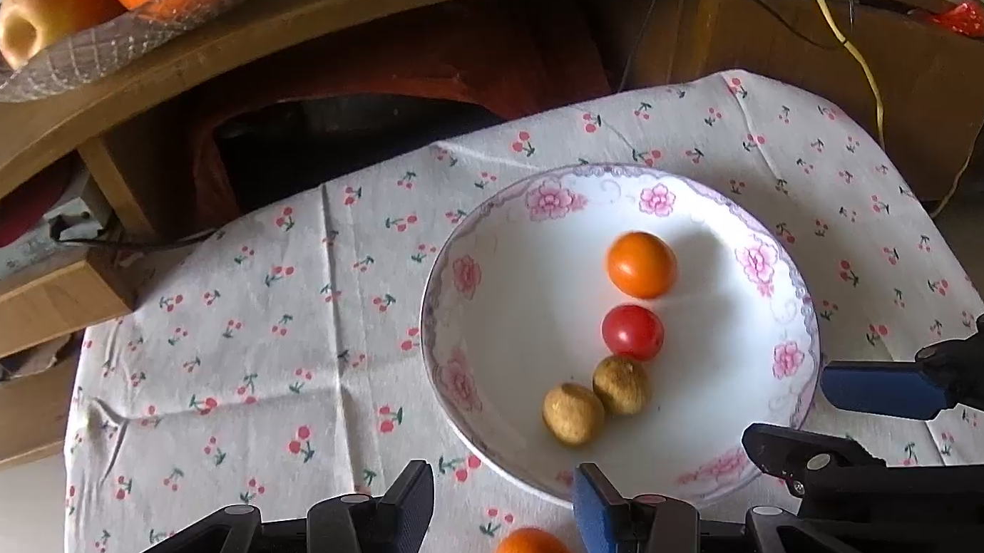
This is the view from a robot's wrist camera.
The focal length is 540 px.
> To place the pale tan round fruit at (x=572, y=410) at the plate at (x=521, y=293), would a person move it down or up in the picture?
up
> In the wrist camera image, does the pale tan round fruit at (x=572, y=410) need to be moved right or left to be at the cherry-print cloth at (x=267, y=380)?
left
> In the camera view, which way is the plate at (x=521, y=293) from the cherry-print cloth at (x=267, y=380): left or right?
right
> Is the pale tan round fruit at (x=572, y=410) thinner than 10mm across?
no
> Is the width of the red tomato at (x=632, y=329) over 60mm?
no
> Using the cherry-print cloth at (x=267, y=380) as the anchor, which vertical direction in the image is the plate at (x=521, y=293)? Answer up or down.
up
